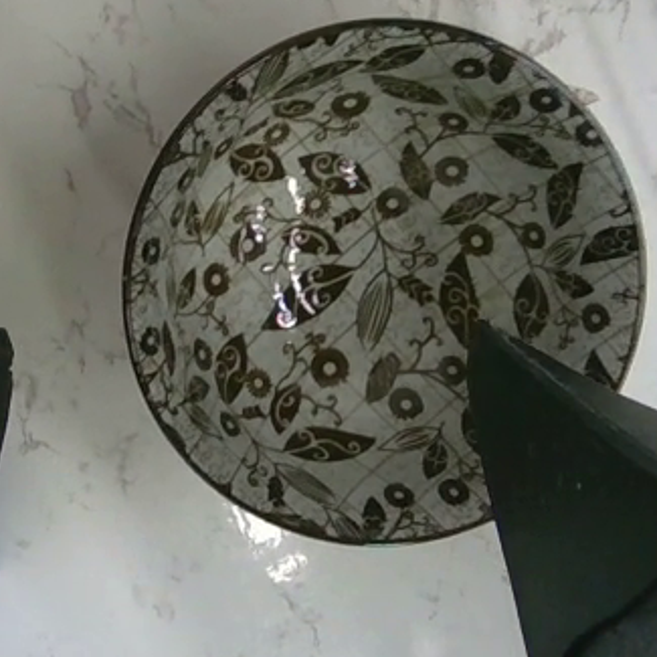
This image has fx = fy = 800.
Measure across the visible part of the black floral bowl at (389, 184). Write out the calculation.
Actual span ≈ 11.6 cm
Opposite edges: (193, 466), (563, 84)
Apparent span = √((563 − 193)² + (466 − 84)²) = 532 px
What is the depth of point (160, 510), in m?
0.235
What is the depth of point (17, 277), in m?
0.225
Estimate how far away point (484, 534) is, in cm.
24.2
